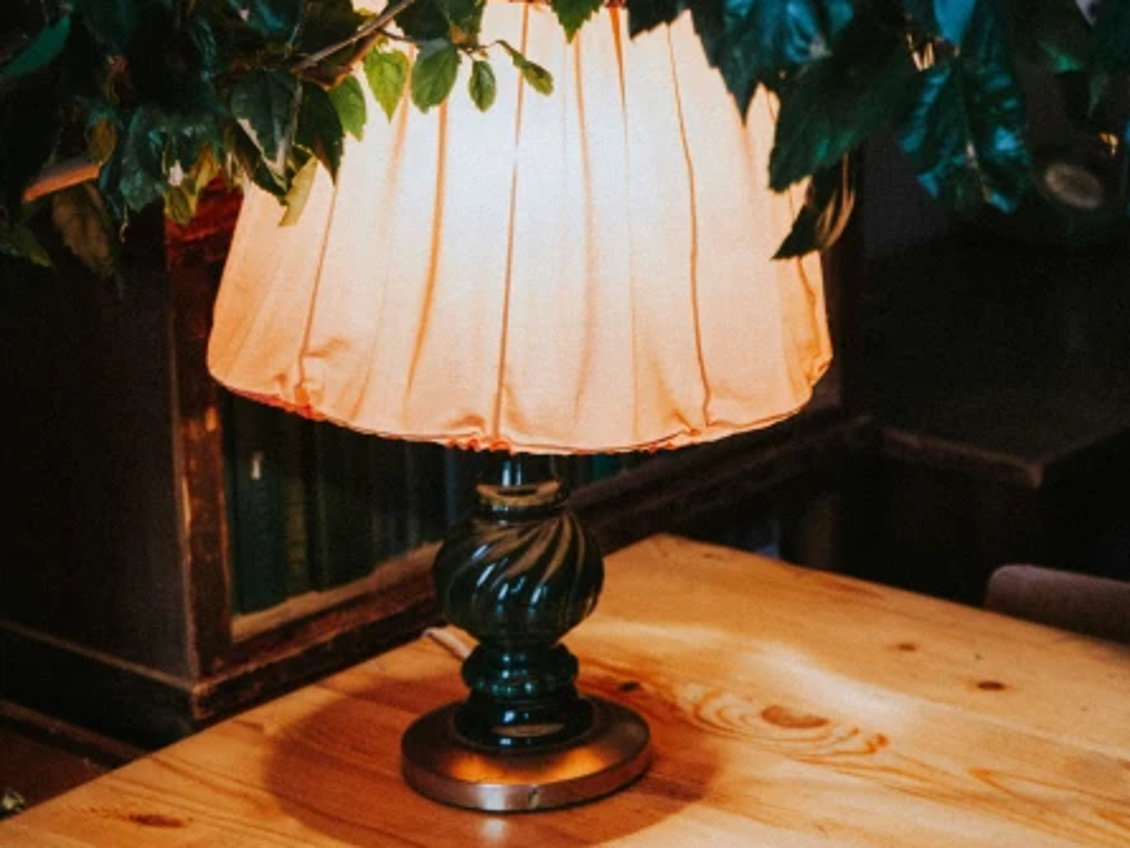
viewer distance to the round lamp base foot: 183 centimetres
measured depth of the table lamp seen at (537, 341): 172 centimetres
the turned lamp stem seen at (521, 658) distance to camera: 187 centimetres
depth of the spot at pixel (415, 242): 173 centimetres
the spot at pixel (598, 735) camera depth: 187 centimetres
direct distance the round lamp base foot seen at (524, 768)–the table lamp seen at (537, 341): 25 centimetres
